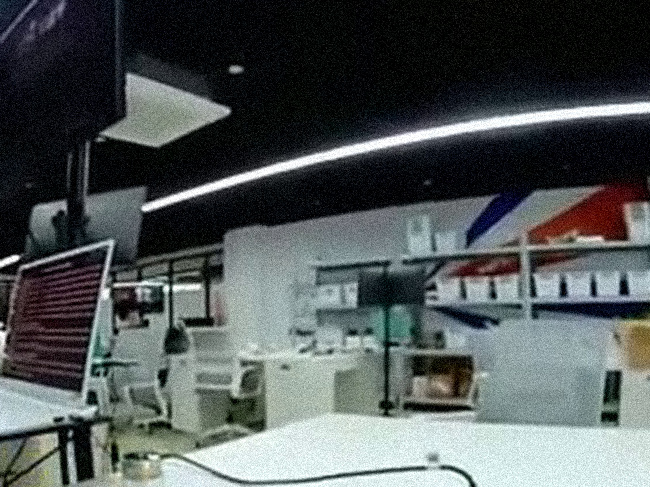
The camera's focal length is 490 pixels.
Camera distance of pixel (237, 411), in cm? Its depth is about 397 centimetres.
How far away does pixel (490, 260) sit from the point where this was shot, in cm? I'd estimate 522 centimetres.
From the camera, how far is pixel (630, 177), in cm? It's roughly 453 centimetres from the lens.
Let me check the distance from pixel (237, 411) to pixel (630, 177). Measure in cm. The distance is about 467 centimetres.
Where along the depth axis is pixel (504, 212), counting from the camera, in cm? Roughly 527 centimetres.
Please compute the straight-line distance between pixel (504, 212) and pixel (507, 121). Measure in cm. They're about 190 centimetres apart.
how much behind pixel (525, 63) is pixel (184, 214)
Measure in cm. Roughly 236 centimetres farther from the camera.
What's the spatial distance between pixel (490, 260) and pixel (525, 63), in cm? Approximately 253 centimetres.
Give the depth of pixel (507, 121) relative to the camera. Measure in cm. 357 centimetres or so.
